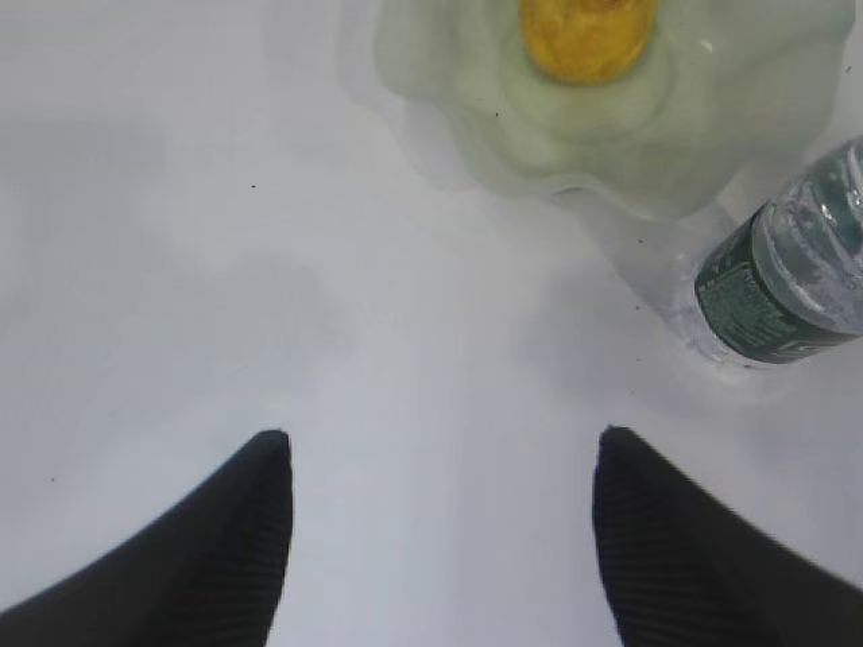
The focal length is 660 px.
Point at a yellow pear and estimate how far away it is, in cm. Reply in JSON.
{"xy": [583, 41], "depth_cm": 30.5}
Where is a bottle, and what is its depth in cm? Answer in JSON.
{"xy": [774, 297], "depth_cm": 23.5}
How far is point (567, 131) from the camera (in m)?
0.342
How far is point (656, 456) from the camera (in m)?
0.105
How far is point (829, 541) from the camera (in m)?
0.287
